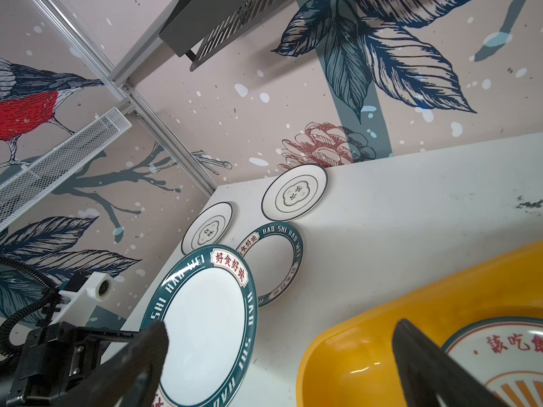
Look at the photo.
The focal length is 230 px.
the point at column 539, row 84 z-depth (centimeters) ... 32.1
sensor-to-point at column 433, row 262 distance (centimeters) ... 30.7
the point at column 268, row 229 camera distance (centimeters) ... 51.8
distance from camera to the point at column 442, row 340 (centimeters) ... 24.6
